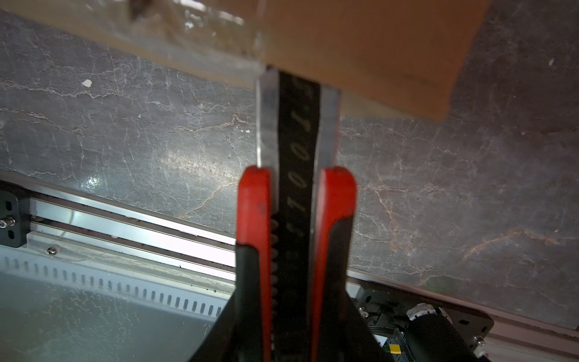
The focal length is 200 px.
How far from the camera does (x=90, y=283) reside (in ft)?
0.860

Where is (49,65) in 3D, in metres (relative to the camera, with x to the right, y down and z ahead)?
(-0.224, -0.097, 0.193)

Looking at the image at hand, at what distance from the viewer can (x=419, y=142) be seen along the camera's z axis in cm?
22.0

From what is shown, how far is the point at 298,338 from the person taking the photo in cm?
6.4

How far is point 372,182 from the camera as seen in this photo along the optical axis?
0.232 meters

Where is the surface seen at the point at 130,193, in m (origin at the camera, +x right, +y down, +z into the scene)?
(-0.176, 0.019, 0.230)

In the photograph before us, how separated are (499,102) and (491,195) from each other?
0.328ft

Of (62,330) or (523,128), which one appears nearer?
(523,128)

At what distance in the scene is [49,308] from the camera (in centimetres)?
27.1

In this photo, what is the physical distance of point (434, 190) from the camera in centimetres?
23.7

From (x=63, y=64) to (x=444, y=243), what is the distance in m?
0.452

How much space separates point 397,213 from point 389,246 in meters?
0.044

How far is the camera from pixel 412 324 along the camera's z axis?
0.238 meters

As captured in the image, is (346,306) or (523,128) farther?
(523,128)

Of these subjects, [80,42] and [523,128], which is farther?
[523,128]

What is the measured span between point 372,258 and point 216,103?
25.4 cm

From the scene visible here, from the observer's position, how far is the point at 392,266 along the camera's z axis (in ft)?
0.874
